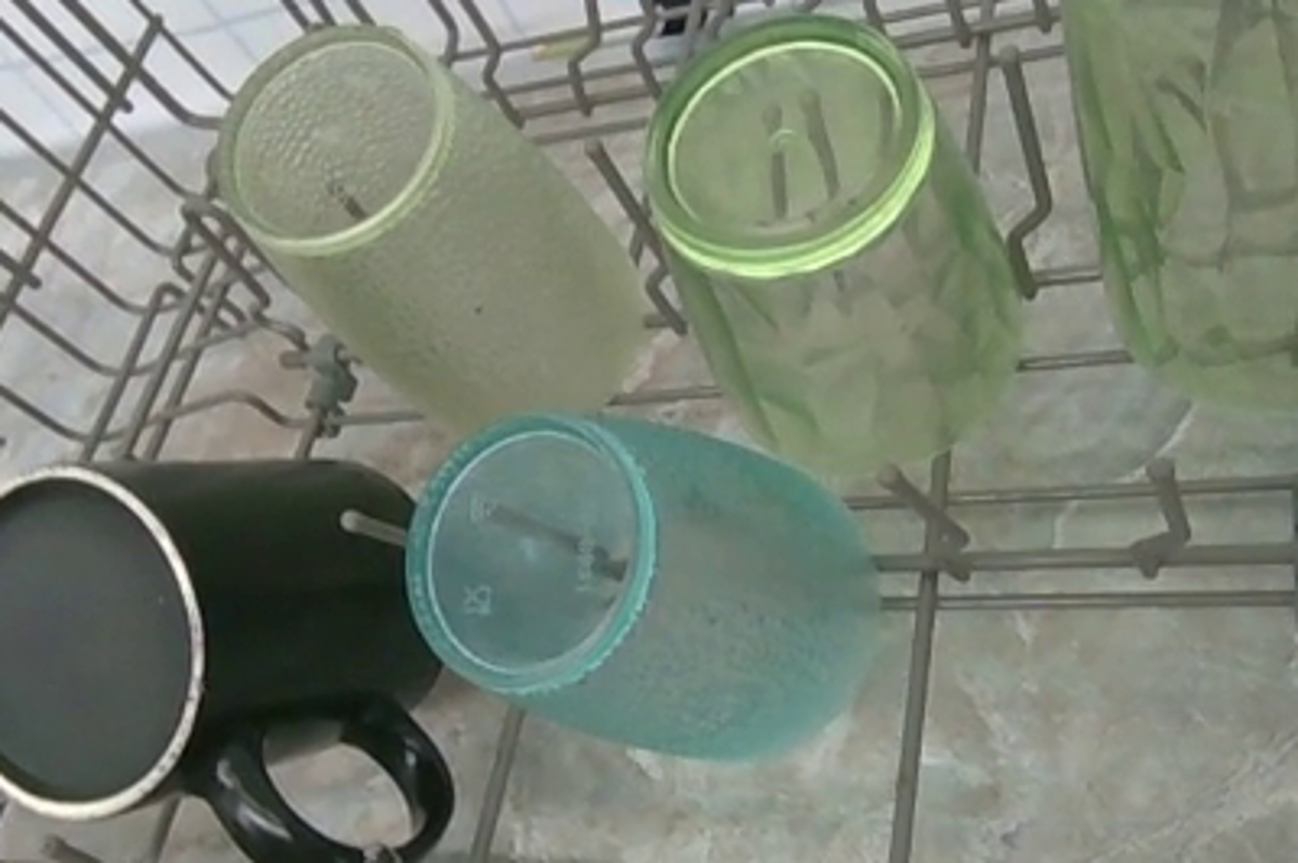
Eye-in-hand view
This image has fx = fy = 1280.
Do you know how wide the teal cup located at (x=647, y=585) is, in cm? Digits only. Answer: 6.4
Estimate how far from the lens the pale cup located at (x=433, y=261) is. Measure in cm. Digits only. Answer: 29.2
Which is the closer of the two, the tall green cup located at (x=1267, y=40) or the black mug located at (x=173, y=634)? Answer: tall green cup
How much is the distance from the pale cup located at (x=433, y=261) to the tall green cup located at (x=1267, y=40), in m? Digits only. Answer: 0.181
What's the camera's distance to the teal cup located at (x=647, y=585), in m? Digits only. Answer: 0.229
